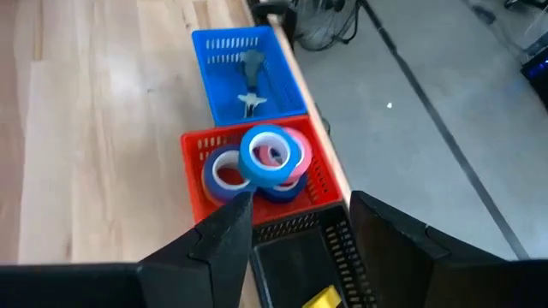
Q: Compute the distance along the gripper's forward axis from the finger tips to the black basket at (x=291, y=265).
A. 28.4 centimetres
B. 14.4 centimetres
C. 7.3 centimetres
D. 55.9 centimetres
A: B
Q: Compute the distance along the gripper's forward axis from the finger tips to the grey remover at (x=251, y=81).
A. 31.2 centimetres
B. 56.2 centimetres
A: A
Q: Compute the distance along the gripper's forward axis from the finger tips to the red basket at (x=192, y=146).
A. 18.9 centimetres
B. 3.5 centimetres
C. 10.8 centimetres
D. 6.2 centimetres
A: A
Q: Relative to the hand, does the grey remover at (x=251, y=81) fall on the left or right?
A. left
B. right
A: A
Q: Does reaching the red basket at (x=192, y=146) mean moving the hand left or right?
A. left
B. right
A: A
